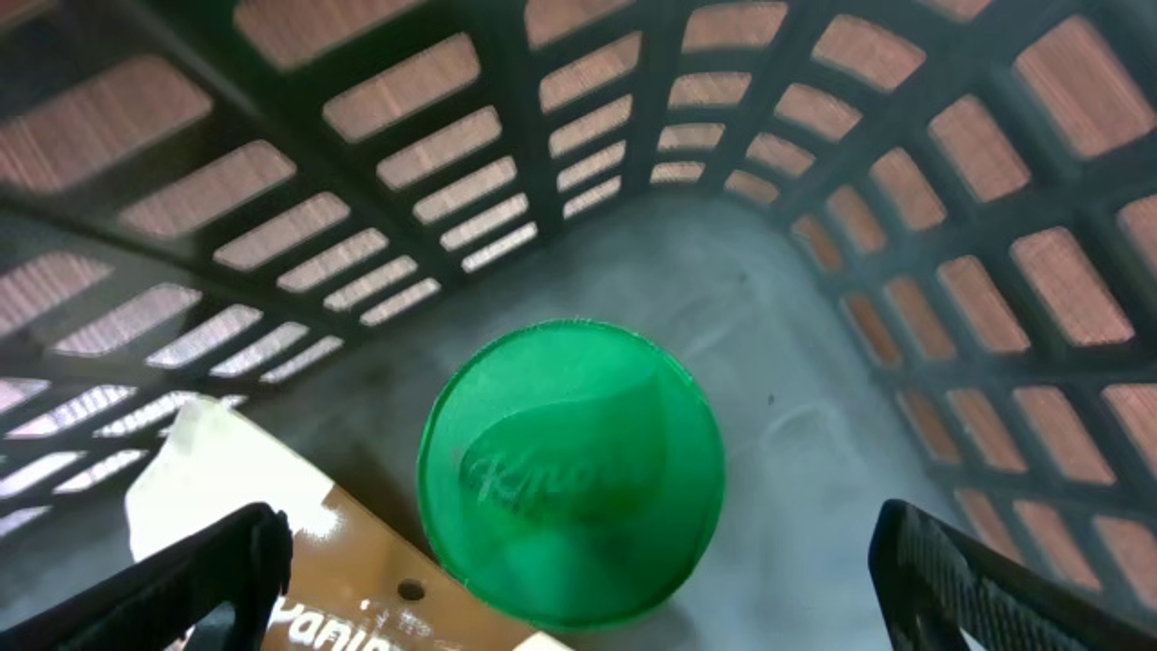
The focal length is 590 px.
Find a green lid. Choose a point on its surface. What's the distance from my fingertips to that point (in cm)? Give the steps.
Where the fingertips would meet: at (573, 534), depth: about 9.5 cm
Green lid: at (572, 481), depth: about 12.3 cm
Forward = object depth - fingertip depth = 12.3 - 9.5 = 2.8 cm
Right of the fingertips: about -0.1 cm
Down from the fingertips: about -0.1 cm
Distance = sqrt(forward^2 + right^2 + down^2) = sqrt(2.8^2 + (-0.1)^2 + (-0.1)^2) = 2.8 cm
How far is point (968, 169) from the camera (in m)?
0.122
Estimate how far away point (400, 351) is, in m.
0.208
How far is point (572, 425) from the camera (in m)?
0.124
